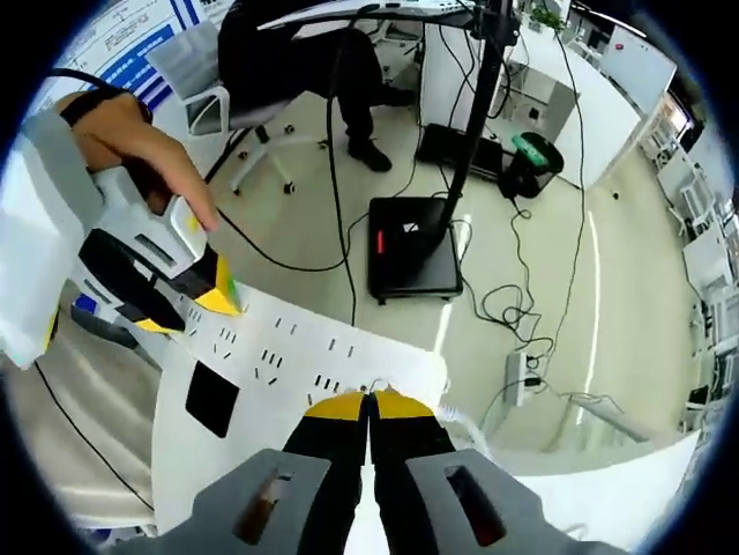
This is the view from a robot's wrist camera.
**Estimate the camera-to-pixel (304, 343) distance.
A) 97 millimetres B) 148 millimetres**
B

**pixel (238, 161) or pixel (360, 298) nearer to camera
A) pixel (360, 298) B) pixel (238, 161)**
A

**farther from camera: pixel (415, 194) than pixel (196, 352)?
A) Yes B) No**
A

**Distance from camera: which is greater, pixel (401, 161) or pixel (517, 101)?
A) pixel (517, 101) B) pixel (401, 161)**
A

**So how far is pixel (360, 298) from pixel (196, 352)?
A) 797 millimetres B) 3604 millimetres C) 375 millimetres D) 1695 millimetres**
A

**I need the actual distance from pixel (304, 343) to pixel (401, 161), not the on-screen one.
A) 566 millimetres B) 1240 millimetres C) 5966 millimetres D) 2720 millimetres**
B

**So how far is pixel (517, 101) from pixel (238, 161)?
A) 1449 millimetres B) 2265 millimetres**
B

